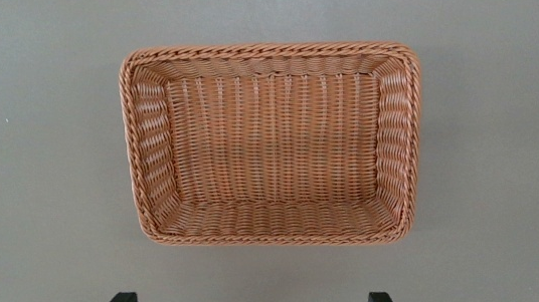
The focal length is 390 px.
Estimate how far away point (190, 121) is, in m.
0.514
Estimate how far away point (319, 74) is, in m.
0.493
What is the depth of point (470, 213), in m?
0.537
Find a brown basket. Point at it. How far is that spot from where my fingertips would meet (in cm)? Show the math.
Where the fingertips would meet: at (254, 300), depth: about 16.4 cm
Brown basket: at (262, 143), depth: about 51.9 cm
Ahead = object depth - fingertip depth = 51.9 - 16.4 = 35.5 cm
Right of the fingertips: about -1.1 cm
Down from the fingertips: about -7.5 cm
Distance = sqrt(ahead^2 + right^2 + down^2) = sqrt(35.5^2 + (-1.1)^2 + (-7.5)^2) = 36.3 cm
